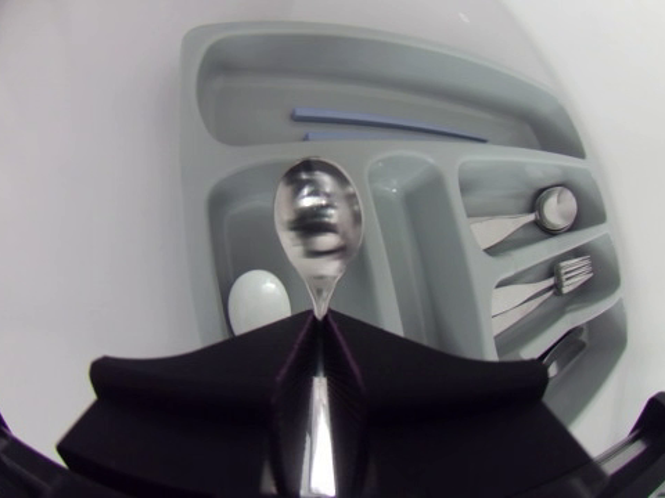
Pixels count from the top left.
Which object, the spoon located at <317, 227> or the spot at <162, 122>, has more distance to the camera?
spot at <162, 122>
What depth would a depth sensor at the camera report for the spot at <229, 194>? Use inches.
4.8
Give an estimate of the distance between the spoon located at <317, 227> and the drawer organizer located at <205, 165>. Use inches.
2.2
